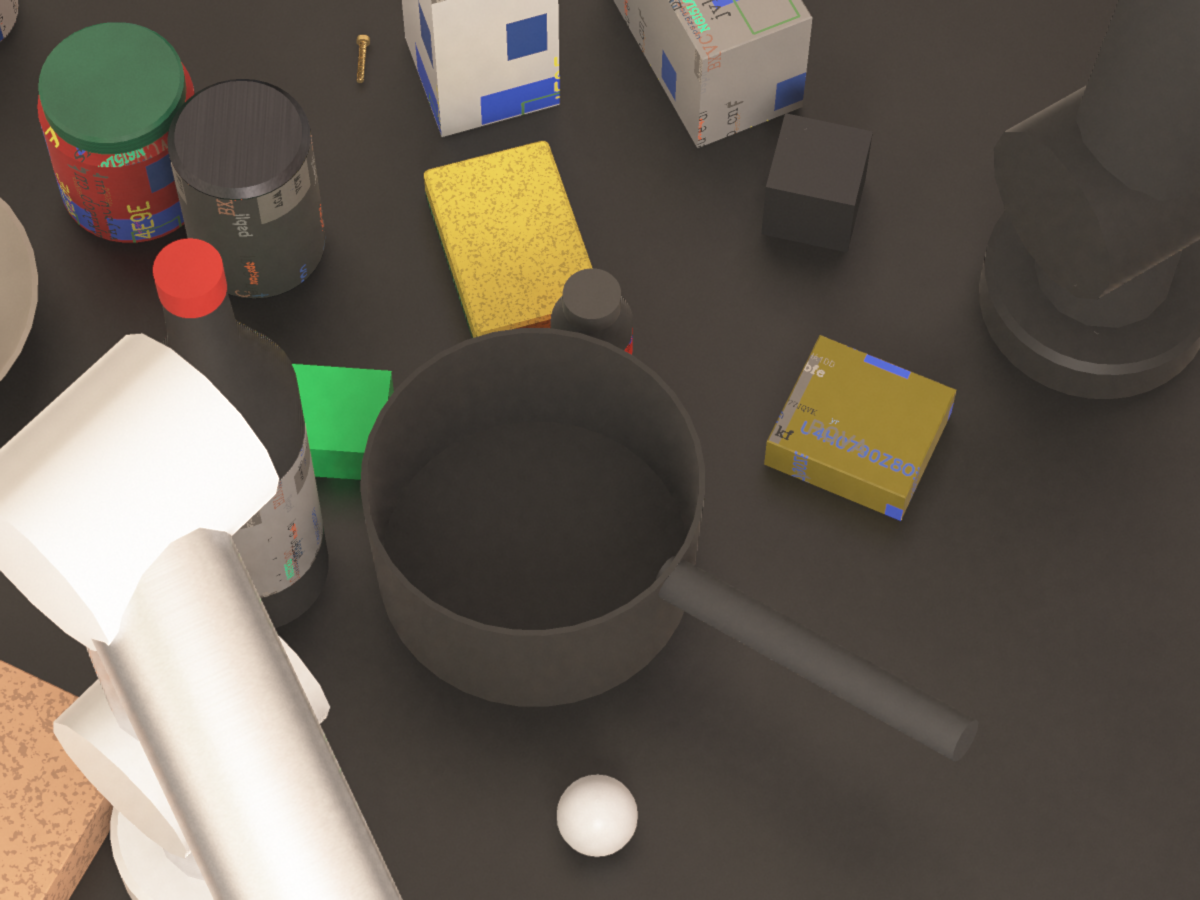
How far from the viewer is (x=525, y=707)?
5.044 ft

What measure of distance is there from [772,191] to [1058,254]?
0.17 meters

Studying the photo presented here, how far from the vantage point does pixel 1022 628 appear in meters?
1.56

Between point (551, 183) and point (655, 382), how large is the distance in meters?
0.18

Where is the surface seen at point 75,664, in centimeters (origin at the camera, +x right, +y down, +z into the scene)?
(-26.8, 11.0, 154.7)

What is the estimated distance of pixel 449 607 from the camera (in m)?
1.56

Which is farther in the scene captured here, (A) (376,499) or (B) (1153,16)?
(A) (376,499)

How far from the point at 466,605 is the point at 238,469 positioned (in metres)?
0.43

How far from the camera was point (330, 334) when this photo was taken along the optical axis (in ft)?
5.37

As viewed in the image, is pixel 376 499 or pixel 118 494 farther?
pixel 376 499

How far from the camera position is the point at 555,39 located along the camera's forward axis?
164.7 cm

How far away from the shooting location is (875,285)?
1652 mm

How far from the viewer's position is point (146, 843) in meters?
1.47

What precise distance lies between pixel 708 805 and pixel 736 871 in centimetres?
3.7

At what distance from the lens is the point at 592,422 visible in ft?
5.24

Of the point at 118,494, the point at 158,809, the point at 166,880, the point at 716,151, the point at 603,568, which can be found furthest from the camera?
the point at 716,151

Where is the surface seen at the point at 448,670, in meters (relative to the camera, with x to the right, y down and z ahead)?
(-0.076, 0.111, 1.526)
